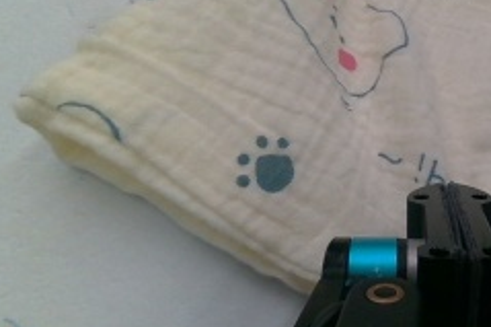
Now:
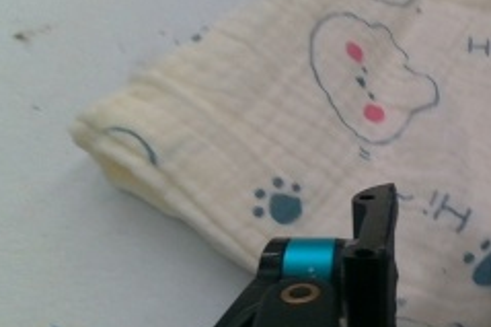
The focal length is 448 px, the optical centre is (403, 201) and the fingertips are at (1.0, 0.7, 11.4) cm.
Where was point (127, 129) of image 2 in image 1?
[84, 103]
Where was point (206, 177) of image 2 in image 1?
[179, 149]
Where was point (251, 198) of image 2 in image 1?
[234, 166]
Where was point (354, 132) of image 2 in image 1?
[334, 77]
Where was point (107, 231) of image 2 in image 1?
[62, 213]
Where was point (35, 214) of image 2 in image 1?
out of view
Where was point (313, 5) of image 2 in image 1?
out of view
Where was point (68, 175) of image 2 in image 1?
[16, 154]
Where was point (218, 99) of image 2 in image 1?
[182, 59]
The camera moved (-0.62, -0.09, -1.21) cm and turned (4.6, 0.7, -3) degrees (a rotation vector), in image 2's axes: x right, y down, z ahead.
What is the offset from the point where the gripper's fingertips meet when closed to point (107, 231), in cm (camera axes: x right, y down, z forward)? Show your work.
In image 1: (62, 213)
Lens distortion: small
With the camera's turn undone = (62, 213) rotated by (-4.6, -0.7, 3) degrees = (51, 231)
Parallax in x = 51 - 107 = -56 px
Pixels from centre = 51 - 403 = -352 px
Depth = (focal length * move right - pixels from centre * move ahead) / parallax = (448 * (-0.62) - (-352) * (-1.21)) / (-56) = (-277.76 - 425.92) / (-56) = -703.68 / (-56) = 12.6 cm
Right of the camera = (x - centre x) * depth / focal length = (107 - 403) * 12.6 / 448 = -8.3 cm
Down from the camera = (y - centre y) * depth / focal length = (231 - 201) * 12.6 / 448 = 0.8 cm
Offset = (right, down, depth) - fingertips = (-8.3, 0.8, 12.6) - (1.0, 0.7, 11.4) = (-9.3, 0.1, 1.2) cm
Between the fingers? no
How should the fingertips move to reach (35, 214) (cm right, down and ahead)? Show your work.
In image 1: out of view, so can't triangulate
Depth ~ 13.4 cm
Right of the camera = (x - centre x) * depth / focal length = (35 - 403) * 13.4 / 448 = -11.0 cm
Down from the camera = (y - centre y) * depth / focal length = (214 - 201) * 13.4 / 448 = 0.4 cm
Offset = (right, down, depth) - fingertips = (-11.0, 0.4, 13.4) - (1.0, 0.7, 11.4) = (-12.0, -0.3, 2.0) cm
Between the fingers? no
